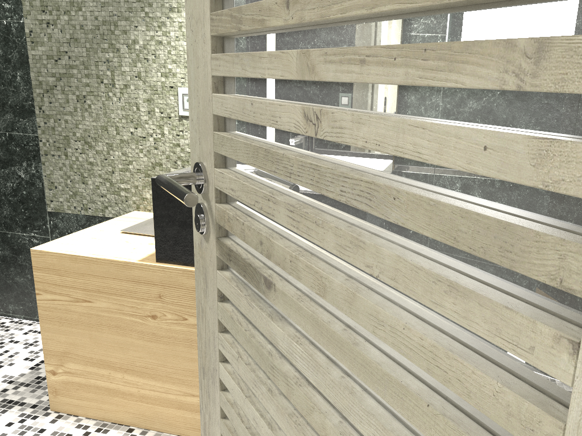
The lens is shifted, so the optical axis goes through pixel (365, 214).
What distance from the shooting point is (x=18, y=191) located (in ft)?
8.71

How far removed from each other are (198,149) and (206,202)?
4.2 inches

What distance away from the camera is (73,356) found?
2.02 meters

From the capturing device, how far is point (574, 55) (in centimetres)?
32

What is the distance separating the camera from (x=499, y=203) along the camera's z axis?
0.40 metres

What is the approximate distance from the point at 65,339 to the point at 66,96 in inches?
47.7

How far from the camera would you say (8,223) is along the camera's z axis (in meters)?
2.72

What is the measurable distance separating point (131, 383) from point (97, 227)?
0.72 m

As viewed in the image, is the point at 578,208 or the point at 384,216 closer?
the point at 578,208

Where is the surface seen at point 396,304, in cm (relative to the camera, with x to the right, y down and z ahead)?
(3, 10, 53)

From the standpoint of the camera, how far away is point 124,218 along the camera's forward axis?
7.87 ft

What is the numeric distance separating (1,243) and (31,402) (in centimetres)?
106

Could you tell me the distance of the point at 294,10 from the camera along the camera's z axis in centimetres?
60

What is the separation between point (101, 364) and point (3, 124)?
1464 mm

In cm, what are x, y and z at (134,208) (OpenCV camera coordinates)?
(-118, -3, 254)

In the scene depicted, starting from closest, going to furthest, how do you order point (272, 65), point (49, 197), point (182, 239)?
1. point (272, 65)
2. point (182, 239)
3. point (49, 197)

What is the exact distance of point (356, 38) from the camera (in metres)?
0.54

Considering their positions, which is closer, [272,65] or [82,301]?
[272,65]

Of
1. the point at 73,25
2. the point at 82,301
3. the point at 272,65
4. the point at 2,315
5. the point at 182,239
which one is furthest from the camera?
the point at 2,315

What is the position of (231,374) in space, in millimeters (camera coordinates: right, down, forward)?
(-258, 310, 956)

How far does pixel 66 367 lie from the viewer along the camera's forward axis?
2038 millimetres

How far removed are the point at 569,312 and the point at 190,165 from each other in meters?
2.31

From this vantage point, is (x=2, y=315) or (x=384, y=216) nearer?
(x=384, y=216)
